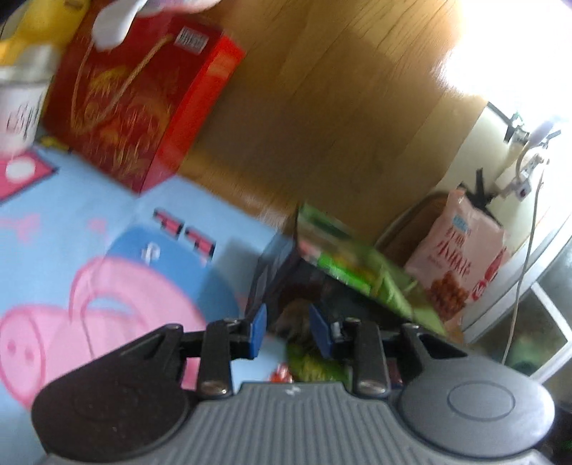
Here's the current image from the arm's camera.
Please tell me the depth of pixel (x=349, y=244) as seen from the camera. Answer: 12.4 in
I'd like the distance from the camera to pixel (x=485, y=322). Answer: 22.7 in
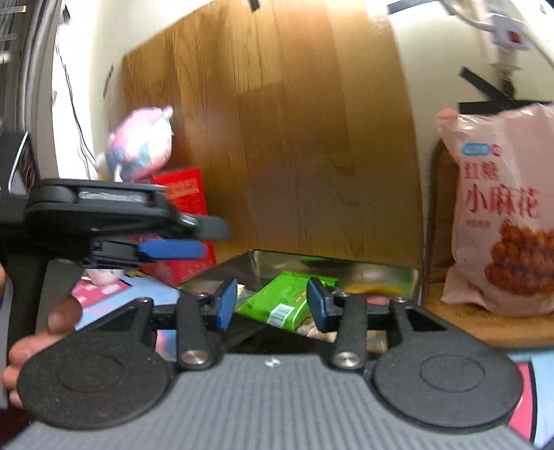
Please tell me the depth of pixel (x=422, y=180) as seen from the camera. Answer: 12.0 in
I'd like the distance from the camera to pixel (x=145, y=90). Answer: 20.0 in
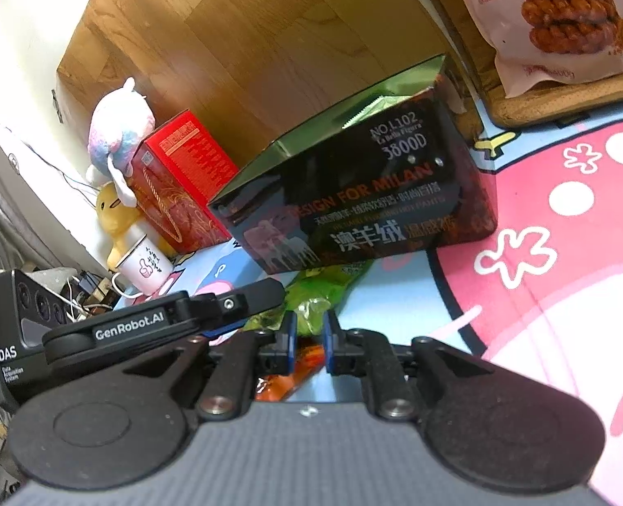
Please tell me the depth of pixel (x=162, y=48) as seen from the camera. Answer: 14.4 in
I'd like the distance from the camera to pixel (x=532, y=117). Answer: 7.0 in
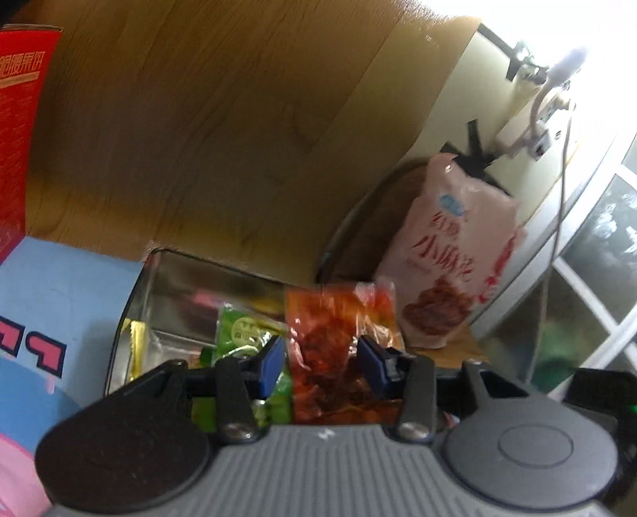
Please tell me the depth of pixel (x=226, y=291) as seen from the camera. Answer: 7.6 in
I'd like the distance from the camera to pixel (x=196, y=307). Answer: 7.3 in
